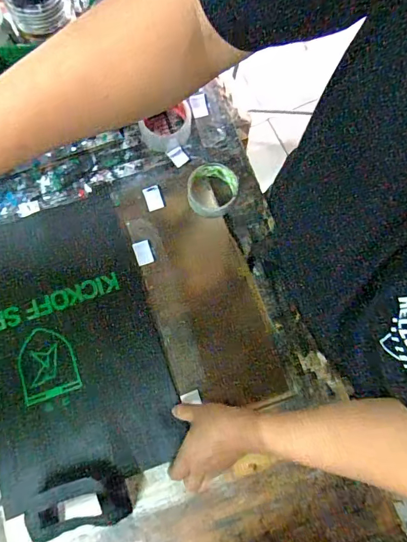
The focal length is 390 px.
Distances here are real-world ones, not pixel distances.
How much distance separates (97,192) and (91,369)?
0.990 feet

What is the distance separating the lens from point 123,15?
281 millimetres

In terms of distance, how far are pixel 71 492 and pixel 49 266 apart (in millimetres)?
339

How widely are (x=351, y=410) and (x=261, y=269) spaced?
0.860 feet

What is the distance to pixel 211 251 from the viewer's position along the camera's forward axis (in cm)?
67.8

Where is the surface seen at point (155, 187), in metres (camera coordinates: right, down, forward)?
(-0.086, -0.149, 0.680)

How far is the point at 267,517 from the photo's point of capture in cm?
60.8

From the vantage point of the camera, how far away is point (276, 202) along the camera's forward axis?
0.675m

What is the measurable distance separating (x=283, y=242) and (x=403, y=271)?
0.585 ft

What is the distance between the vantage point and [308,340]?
2.124 ft

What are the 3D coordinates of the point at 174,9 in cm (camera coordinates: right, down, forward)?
(-2.2, -20.3, 28.8)

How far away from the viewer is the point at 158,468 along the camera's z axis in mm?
616

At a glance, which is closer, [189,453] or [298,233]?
[189,453]

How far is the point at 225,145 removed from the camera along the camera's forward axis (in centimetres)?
70.5

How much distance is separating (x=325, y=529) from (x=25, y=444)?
0.458 meters

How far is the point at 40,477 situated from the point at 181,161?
21.68 inches

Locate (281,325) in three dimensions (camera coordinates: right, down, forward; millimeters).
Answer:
(124, 87, 657)

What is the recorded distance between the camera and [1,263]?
2.022 feet

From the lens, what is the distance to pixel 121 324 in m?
0.644

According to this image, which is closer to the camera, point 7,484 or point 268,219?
point 7,484

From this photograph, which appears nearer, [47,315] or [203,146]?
[47,315]
